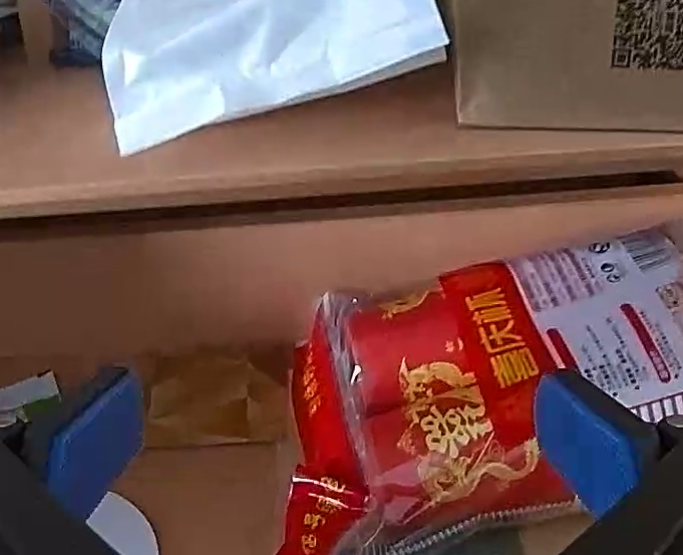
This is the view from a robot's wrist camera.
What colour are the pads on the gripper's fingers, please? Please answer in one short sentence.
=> The gripper's finger pads are blue.
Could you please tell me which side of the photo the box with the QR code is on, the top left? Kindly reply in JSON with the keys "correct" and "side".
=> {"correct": false, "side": "top right"}
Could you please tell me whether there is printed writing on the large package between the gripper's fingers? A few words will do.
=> Yes, there is printed writing.
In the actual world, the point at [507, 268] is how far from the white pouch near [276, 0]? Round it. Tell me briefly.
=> Best guess: 0.20 m.
